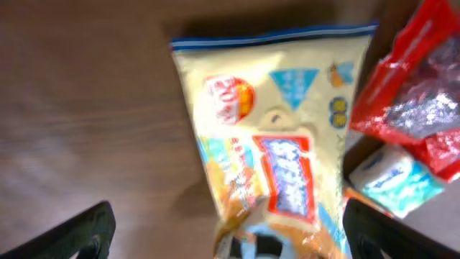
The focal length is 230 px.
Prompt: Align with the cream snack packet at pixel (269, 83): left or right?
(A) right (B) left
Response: A

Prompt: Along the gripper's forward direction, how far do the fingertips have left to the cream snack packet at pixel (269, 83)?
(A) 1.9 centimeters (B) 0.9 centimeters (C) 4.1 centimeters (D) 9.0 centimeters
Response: D

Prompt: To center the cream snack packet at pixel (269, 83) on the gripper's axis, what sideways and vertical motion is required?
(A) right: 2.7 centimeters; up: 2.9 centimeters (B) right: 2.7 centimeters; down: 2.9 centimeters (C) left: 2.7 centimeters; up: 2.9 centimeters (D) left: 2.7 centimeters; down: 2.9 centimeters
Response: A

